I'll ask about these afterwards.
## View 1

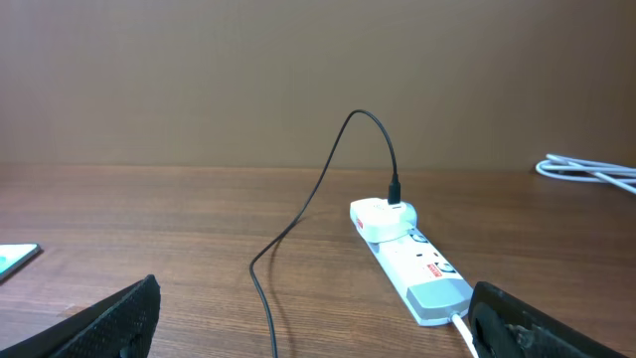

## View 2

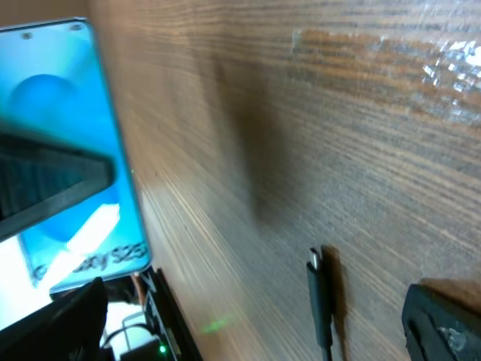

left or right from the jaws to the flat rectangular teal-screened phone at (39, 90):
left
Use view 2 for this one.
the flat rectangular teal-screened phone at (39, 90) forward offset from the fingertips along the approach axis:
10.0 cm
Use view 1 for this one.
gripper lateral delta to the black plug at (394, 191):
right: 9.2 cm
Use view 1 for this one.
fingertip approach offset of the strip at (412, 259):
20.4 cm
